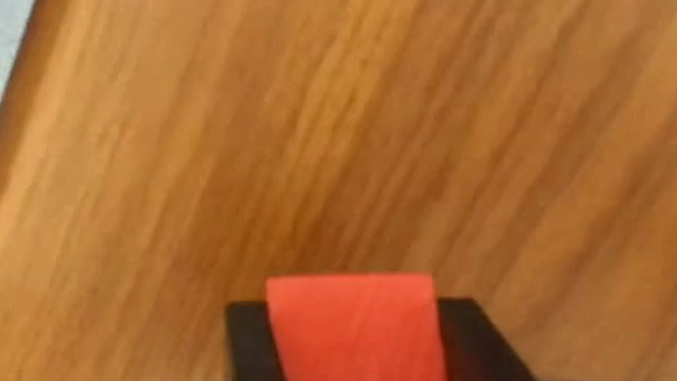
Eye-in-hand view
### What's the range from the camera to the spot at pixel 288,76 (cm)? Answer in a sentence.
It's about 18 centimeters away.

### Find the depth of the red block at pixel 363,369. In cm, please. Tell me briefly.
Around 16 centimeters.

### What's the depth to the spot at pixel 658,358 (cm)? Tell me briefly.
21 centimeters, roughly.

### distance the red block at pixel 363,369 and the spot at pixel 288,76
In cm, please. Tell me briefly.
roughly 6 centimeters

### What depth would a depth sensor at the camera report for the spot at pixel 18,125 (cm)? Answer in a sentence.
The spot at pixel 18,125 sits about 17 centimeters away.

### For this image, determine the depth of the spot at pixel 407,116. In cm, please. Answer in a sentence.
It's about 19 centimeters away.

